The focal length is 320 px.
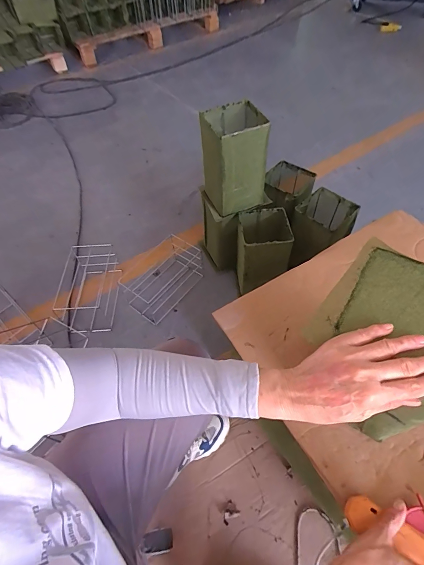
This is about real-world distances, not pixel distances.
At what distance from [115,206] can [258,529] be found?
1.30 metres

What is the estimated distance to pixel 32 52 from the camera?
2170 millimetres

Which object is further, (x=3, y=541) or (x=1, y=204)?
(x=1, y=204)

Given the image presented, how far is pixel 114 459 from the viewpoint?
43.8 centimetres

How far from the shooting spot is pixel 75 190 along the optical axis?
1513 millimetres

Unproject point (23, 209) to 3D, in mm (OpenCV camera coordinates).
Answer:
(-804, -313, 1356)

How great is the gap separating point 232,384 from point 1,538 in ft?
0.72

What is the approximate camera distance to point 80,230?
4.512 ft

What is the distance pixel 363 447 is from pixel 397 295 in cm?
27.8

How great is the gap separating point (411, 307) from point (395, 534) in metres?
0.30

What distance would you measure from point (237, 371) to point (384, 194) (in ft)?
4.33

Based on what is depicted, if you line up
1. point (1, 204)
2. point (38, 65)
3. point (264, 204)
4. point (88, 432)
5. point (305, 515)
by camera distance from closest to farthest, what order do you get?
point (88, 432) < point (305, 515) < point (264, 204) < point (1, 204) < point (38, 65)

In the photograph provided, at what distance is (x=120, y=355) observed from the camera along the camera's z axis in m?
0.40

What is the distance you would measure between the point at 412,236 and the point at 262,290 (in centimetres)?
38.4

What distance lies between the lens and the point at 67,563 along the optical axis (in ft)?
0.86

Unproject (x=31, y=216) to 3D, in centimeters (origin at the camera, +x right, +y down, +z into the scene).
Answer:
(-76.7, -28.2, 134.9)

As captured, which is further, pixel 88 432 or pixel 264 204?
pixel 264 204

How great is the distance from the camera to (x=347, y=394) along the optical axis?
0.30 metres

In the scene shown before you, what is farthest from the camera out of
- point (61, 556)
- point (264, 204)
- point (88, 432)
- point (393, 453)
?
point (264, 204)

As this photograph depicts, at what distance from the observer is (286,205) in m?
1.01

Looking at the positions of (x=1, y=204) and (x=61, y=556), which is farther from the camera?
(x=1, y=204)

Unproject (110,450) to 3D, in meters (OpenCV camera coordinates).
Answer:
(-0.139, 0.230, 0.434)

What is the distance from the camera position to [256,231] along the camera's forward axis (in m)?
0.98
